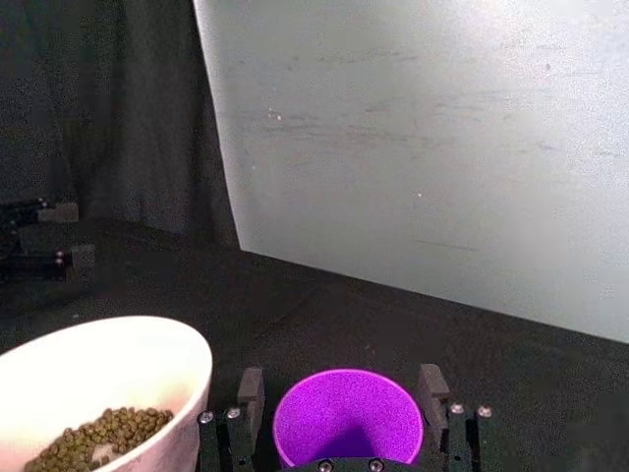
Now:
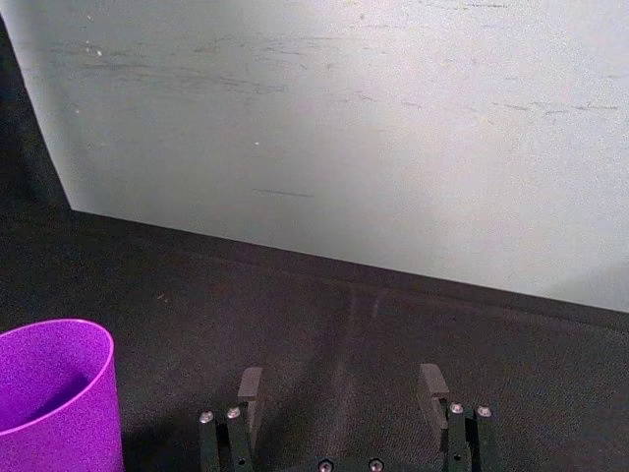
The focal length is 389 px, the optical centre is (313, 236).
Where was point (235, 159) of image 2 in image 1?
[396, 210]
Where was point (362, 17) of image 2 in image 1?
[547, 66]
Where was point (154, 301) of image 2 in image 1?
[362, 346]
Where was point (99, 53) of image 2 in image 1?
[279, 118]
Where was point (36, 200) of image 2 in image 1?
[216, 242]
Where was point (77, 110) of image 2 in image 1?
[254, 166]
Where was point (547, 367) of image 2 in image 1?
out of view
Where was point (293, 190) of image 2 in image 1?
[456, 241]
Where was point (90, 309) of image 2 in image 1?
[305, 347]
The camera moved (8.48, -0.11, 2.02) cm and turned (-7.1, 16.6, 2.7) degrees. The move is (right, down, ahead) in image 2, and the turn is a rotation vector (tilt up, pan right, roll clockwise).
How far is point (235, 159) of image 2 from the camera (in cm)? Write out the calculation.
In image 1: (396, 210)
Lens distortion: small
Corrected for the turn = (396, 210) rotated by (7.1, -16.6, -2.7) degrees = (280, 160)
Shift in x = 280 − 235 = 45 px
Pixels from centre = 280 − 313 = -33 px
Depth = (focal length × move right − pixels from centre × move ahead) / shift = (389 × 8.48 − (-33) × 2.02) / 45 = (3298.72 − (-66.66)) / 45 = 3365.38 / 45 = 74.8 cm
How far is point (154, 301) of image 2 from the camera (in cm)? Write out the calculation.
In image 1: (362, 346)
Lens distortion: small
Corrected for the turn = (362, 346) rotated by (7.1, -16.6, -2.7) degrees = (252, 296)
Shift in x = 252 − 154 = 98 px
Pixels from centre = 252 − 313 = -61 px
Depth = (focal length × move right − pixels from centre × move ahead) / shift = (389 × 8.48 − (-61) × 2.02) / 98 = (3298.72 − (-123.22)) / 98 = 3421.94 / 98 = 34.9 cm
